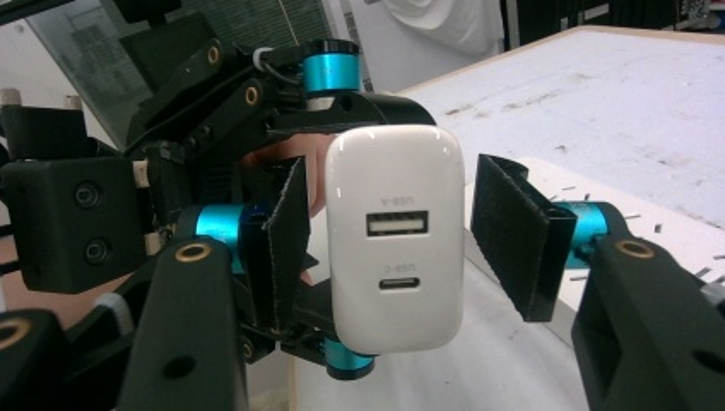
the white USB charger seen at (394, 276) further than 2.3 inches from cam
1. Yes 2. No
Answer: 1
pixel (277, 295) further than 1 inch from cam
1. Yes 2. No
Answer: 1
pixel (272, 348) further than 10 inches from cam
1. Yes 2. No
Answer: 2
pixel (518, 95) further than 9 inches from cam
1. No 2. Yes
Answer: 2
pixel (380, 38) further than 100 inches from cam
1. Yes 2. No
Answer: 2
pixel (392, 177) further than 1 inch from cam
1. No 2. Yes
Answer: 2
